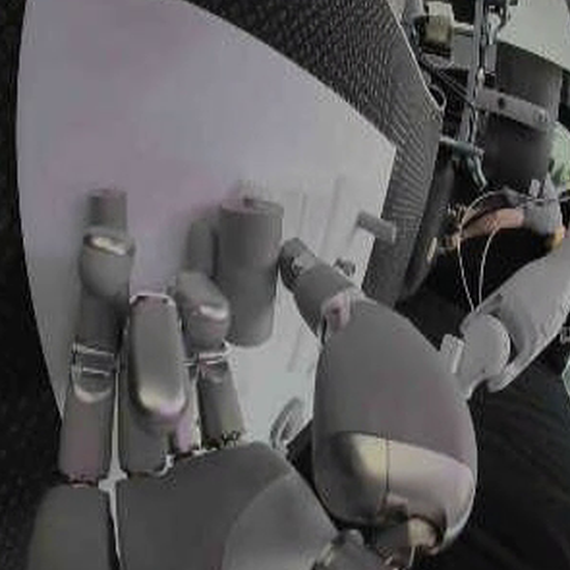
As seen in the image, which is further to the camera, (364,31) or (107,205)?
(364,31)

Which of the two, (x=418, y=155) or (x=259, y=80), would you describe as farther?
(x=418, y=155)

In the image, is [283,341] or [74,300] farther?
[283,341]

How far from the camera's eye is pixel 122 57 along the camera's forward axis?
7.5cm

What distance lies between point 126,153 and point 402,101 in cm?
36.4

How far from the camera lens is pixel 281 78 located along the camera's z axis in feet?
0.468

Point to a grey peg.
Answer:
[252, 267]

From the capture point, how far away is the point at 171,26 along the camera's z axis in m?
0.084

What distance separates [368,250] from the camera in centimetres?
36.5

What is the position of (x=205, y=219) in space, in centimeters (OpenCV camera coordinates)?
(-4.2, -2.9, 13.4)

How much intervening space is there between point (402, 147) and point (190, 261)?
371 millimetres

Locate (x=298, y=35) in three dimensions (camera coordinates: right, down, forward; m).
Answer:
(0.013, -0.132, 0.143)

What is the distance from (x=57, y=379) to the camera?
0.089 metres

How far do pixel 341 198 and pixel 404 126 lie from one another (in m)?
0.213

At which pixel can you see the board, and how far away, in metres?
(159,85), 0.091 metres

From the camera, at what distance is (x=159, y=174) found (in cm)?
10.5

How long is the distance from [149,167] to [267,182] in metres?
0.079

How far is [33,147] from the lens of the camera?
0.060 m

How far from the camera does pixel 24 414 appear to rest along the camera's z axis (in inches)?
3.14
